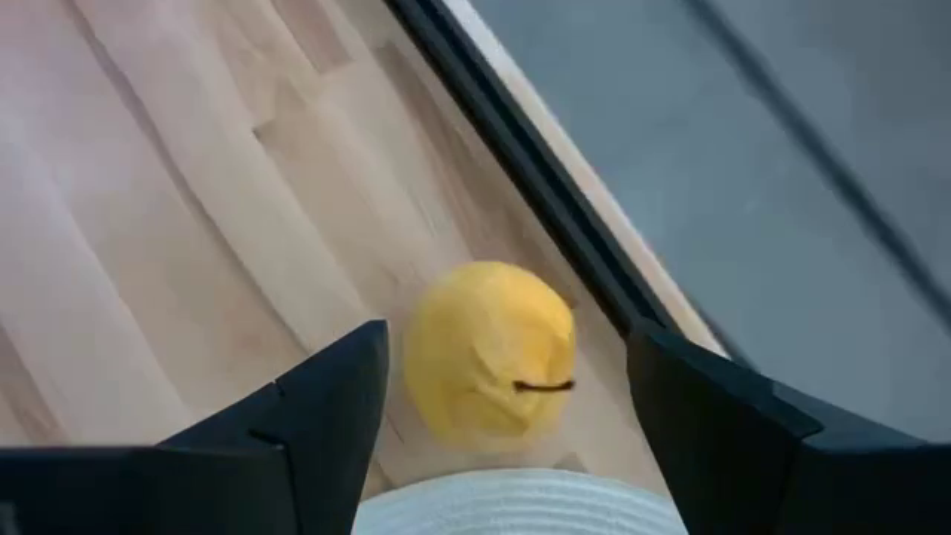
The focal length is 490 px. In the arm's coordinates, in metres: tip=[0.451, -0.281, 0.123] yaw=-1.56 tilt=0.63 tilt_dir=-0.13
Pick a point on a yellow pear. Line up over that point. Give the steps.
Yellow pear: pixel (491, 354)
Going straight down, the gripper lands at: (484, 369)
Error right in the picture ≈ 0.002 m
Error up in the picture ≈ 0.005 m
Picture right, in the arm's axes = (cos(yaw), sin(yaw)) = (cos(-1.56), sin(-1.56)) = (0.011, -1.000)
Picture up, in the arm's axes = (-sin(yaw), cos(yaw)) = (1.000, 0.011)
Move = error right × picture right + error up × picture up = 0.002 × (0.011, -1.000) + 0.005 × (1.000, 0.011) = (0.005, -0.002) m
Target = tip + move = (0.451, -0.281) + (0.005, -0.002) = (0.456, -0.283) m
Length of the move = √(0.005² + (-0.002)²) = 0.005 m
Lined up to begin with (within 0.02 m)? 0.005 < 0.02, so yes
